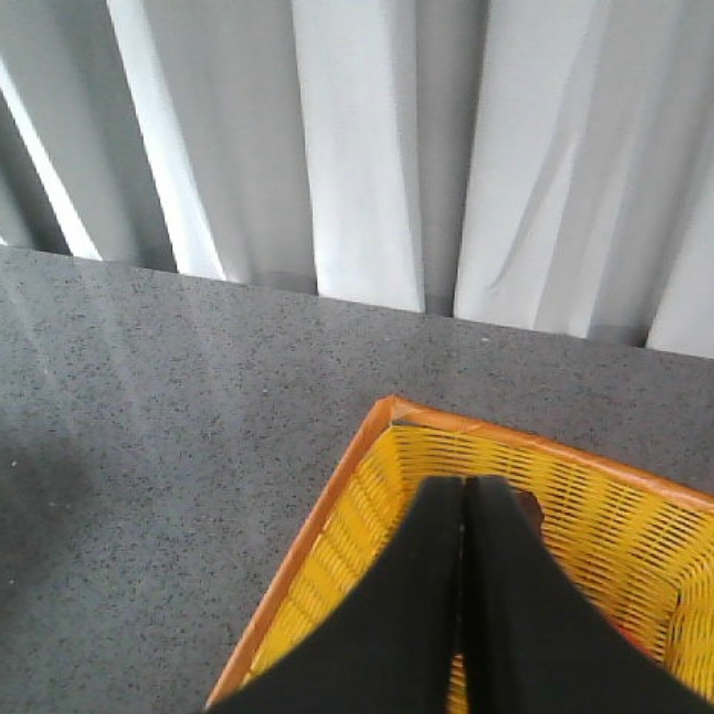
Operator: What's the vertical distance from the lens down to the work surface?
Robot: roughly 518 mm
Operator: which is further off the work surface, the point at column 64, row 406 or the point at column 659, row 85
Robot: the point at column 659, row 85
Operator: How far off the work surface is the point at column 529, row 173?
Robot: roughly 180 mm
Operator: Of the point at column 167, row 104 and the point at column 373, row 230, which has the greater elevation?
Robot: the point at column 167, row 104
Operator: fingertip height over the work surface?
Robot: roughly 409 mm
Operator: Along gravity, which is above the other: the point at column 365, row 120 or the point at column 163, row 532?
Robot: the point at column 365, row 120
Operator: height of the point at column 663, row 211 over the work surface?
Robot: roughly 136 mm
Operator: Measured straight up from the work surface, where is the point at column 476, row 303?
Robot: roughly 25 mm
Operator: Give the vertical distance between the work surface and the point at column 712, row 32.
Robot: roughly 286 mm
